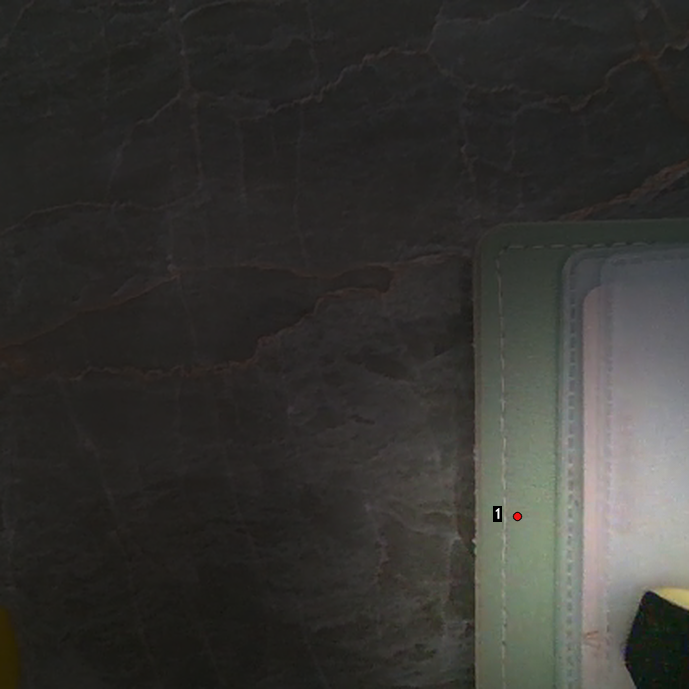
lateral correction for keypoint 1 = right
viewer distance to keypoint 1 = 96 millimetres
